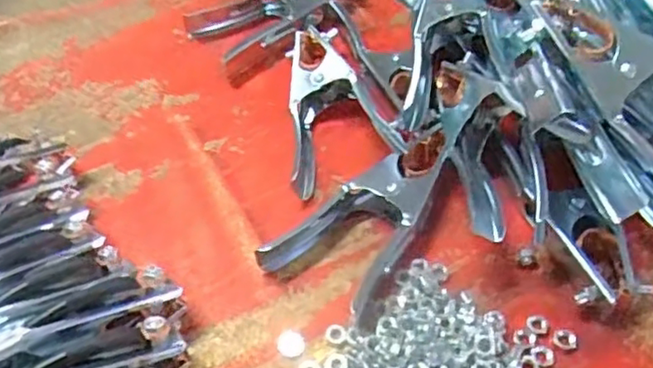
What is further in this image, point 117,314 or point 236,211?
point 236,211

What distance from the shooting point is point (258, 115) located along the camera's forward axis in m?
0.50

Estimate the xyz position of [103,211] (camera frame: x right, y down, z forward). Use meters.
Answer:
(-0.160, 0.020, 0.459)

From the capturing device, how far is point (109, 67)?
554mm

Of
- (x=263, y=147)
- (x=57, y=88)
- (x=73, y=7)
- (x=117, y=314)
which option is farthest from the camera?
(x=73, y=7)

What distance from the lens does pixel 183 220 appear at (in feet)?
1.47

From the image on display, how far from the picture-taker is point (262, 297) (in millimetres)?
409

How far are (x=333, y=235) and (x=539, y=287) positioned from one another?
135 mm

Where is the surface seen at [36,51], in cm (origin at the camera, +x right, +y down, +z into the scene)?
(-26.1, -11.9, 57.4)

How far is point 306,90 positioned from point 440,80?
3.95 inches

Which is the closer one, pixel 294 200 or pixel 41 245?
pixel 41 245

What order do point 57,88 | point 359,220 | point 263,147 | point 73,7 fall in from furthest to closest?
point 73,7
point 57,88
point 263,147
point 359,220

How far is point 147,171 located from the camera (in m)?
0.48

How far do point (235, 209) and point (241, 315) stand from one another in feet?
0.27

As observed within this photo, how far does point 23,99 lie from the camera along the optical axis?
0.54 metres

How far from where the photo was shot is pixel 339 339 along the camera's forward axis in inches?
15.04

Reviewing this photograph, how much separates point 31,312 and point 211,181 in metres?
0.15

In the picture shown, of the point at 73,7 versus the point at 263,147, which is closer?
the point at 263,147

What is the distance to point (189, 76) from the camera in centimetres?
53.8

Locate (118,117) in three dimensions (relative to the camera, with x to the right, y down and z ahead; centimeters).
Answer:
(-16.7, -5.4, 51.5)

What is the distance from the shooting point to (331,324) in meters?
0.39

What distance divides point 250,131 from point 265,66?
7.1 centimetres

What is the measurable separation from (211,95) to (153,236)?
13.9cm
